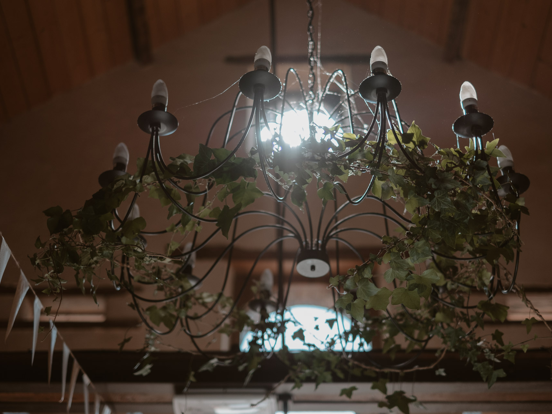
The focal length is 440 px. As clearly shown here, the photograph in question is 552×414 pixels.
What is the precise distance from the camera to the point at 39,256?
1075 millimetres

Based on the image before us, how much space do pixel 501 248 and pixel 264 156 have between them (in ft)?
2.04

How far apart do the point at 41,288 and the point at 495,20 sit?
12.6ft

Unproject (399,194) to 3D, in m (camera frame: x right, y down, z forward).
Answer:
(0.34, -0.03, 1.18)

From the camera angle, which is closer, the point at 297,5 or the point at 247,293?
the point at 247,293

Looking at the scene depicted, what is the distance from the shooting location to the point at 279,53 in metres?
3.40

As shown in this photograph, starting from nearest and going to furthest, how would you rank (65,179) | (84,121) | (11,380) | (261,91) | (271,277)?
(261,91) → (271,277) → (11,380) → (65,179) → (84,121)

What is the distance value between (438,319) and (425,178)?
75 centimetres

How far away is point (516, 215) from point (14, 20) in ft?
11.5

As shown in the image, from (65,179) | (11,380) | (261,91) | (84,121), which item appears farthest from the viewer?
(84,121)

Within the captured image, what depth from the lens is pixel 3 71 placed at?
11.0 feet

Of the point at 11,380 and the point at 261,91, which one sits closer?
the point at 261,91

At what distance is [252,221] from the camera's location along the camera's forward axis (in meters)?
3.48

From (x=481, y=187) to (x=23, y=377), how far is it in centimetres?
276

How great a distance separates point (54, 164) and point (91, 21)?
1.26m

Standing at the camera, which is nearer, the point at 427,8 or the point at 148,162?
the point at 148,162

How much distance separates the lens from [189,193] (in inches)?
42.3

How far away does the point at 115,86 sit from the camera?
12.9 ft

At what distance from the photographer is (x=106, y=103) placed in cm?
375

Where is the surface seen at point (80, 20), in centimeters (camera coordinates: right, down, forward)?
(-158, -150, 360)

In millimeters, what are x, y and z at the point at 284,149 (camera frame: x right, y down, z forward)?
(19, -125, 953)

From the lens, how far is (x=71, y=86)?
3875 millimetres

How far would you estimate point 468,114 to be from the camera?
107 centimetres
